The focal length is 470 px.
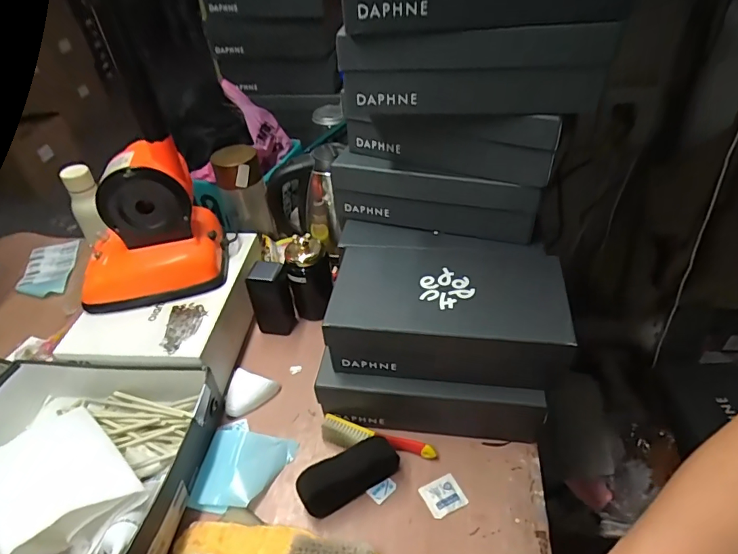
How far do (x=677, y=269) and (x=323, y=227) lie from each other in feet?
2.15

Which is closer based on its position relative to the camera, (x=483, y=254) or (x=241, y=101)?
(x=483, y=254)

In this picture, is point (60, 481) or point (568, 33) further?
point (60, 481)

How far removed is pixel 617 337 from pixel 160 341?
3.042ft

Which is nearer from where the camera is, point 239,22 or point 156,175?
point 156,175

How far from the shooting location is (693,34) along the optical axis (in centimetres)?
63.6

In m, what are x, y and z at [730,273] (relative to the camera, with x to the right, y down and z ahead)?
(0.683, -0.007, 0.889)

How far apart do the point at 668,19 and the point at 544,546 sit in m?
0.65

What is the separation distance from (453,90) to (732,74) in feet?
1.67

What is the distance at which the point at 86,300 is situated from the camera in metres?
0.71

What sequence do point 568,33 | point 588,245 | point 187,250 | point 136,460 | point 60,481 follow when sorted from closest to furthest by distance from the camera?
1. point 568,33
2. point 60,481
3. point 136,460
4. point 187,250
5. point 588,245

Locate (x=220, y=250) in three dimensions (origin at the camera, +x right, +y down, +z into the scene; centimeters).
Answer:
(-24.6, -4.4, 78.2)

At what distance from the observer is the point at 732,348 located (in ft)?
3.30

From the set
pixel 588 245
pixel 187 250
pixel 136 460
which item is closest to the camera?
pixel 136 460

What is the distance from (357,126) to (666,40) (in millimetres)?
414

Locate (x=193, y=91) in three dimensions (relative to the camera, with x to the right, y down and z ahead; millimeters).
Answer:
(-377, -397, 1011)

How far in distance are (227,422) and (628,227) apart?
0.76 metres

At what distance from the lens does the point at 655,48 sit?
0.60 meters

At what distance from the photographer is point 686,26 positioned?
612 mm

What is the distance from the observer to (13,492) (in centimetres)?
54.8

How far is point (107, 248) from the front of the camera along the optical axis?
0.74 metres

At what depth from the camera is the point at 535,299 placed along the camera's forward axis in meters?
0.57

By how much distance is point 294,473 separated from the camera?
2.100 ft
